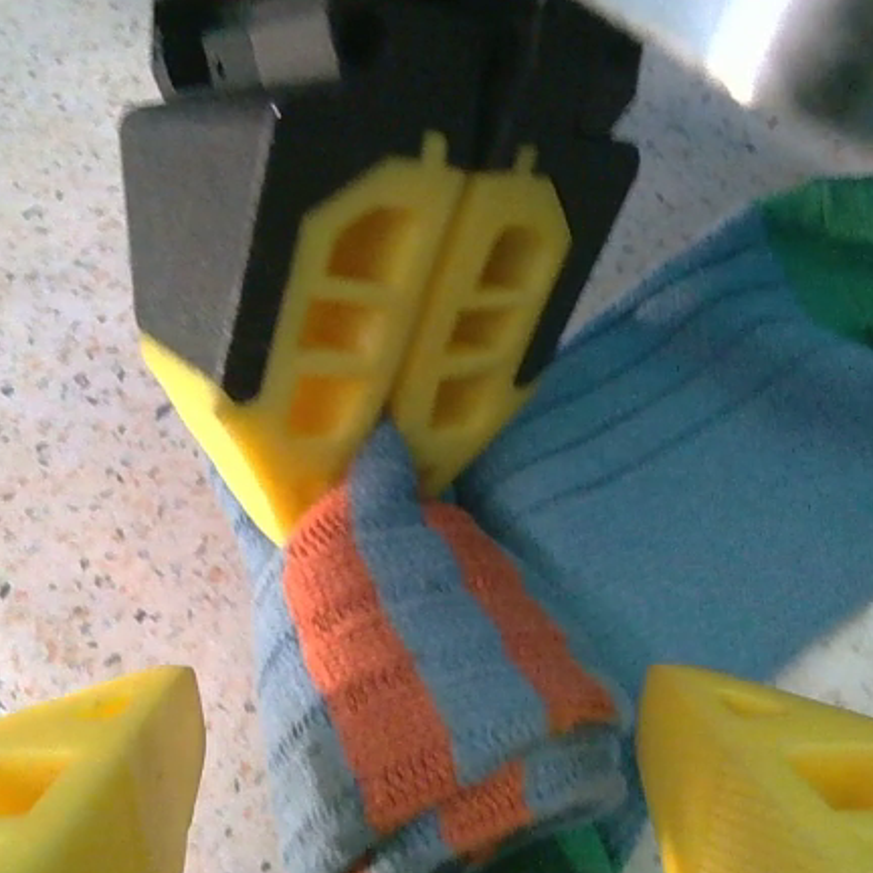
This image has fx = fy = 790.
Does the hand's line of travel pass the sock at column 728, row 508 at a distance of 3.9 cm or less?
no
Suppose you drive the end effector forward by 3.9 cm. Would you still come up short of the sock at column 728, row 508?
yes
